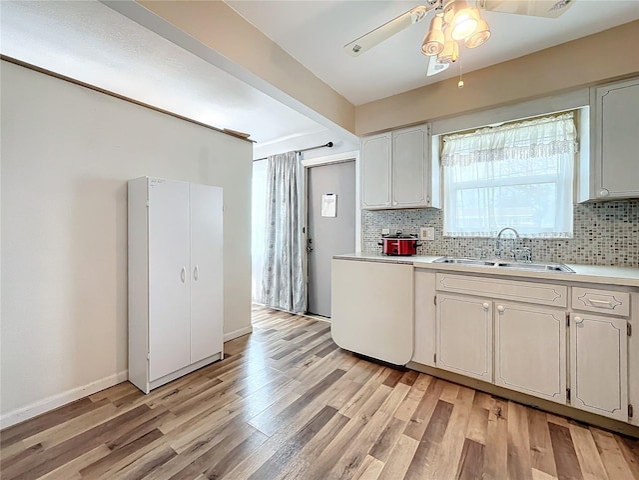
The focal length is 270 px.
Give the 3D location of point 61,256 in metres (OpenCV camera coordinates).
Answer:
(-1.81, 0.12, 1.91)

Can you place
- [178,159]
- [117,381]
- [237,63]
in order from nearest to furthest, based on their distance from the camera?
1. [237,63]
2. [117,381]
3. [178,159]

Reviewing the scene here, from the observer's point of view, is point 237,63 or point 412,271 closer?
point 237,63

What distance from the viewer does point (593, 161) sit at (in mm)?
1936

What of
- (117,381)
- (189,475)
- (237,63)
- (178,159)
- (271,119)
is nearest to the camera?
(189,475)

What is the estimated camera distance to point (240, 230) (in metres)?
3.20

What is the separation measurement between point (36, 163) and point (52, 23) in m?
0.91

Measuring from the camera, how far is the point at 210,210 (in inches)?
98.2

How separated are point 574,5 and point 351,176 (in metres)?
2.29

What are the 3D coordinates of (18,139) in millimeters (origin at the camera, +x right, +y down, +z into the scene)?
(-1918, -639, 1735)

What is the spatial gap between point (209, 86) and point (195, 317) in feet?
6.98

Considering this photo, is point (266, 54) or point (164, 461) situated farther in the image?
point (266, 54)

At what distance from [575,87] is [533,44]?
439 millimetres

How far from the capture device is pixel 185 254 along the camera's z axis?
2293 mm

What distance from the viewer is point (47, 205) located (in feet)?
6.07

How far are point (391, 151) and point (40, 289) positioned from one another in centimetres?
308

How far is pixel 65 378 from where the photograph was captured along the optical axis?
1927mm

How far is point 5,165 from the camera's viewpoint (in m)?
1.69

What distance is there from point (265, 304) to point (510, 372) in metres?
3.32

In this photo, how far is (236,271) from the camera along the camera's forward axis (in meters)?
3.16

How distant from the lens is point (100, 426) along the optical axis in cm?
169

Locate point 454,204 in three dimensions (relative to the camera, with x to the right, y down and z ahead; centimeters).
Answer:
(137, -36, 275)

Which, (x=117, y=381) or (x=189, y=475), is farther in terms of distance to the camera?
(x=117, y=381)
